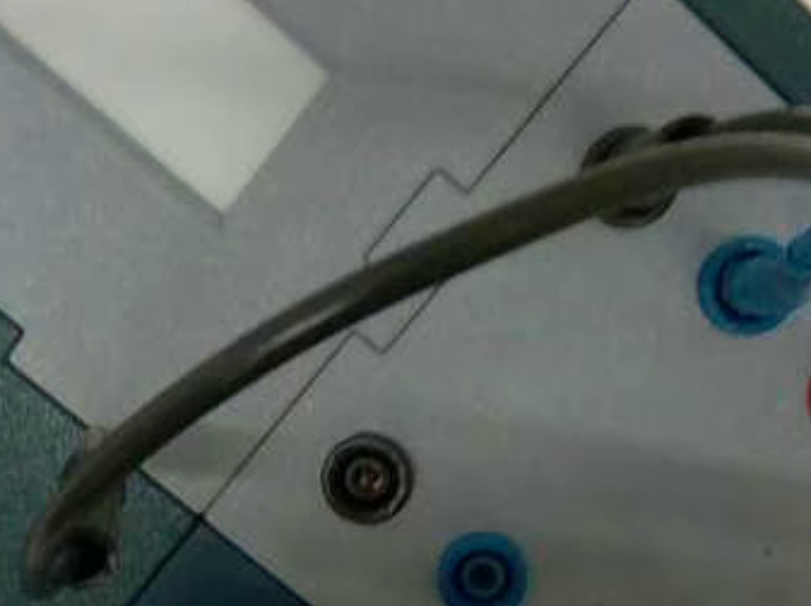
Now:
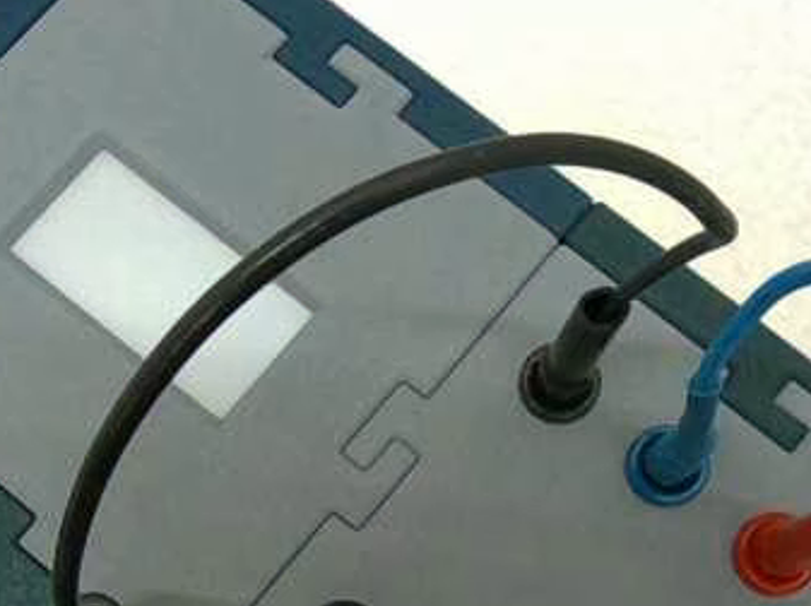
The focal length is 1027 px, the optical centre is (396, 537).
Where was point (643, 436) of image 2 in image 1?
[726, 248]
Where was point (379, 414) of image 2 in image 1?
[409, 212]
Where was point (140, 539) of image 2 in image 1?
[143, 358]
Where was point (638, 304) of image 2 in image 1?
[743, 67]
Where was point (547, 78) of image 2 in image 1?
out of view
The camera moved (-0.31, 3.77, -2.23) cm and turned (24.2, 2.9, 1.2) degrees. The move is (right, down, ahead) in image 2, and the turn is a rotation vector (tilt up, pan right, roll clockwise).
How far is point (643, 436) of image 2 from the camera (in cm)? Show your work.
Same point in image 1: (726, 248)
Lens distortion: small
Corrected for the turn = (726, 248) rotated by (-24.2, -2.9, -1.2) degrees = (659, 685)
Disparity in y = 685 - 436 = 249 px
Pixels from centre = 685 - 537 = 148 px
Depth = (focal length · move down - pixels from centre · move ahead) / disparity = (1027 · 3.77 - 148 · (-2.23)) / 249 = (3871.79 - (-330.04)) / 249 = 4201.83 / 249 = 16.9 cm
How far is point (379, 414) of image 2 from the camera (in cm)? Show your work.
Same point in image 1: (409, 212)
Lens distortion: small
Corrected for the turn = (409, 212) rotated by (-24.2, -2.9, -1.2) degrees = (355, 657)
Disparity in y = 657 - 414 = 243 px
Pixels from centre = 657 - 537 = 120 px
Depth = (focal length · move down - pixels from centre · move ahead) / disparity = (1027 · 3.77 - 120 · (-2.23)) / 243 = (3871.79 - (-267.6)) / 243 = 4139.39 / 243 = 17.0 cm
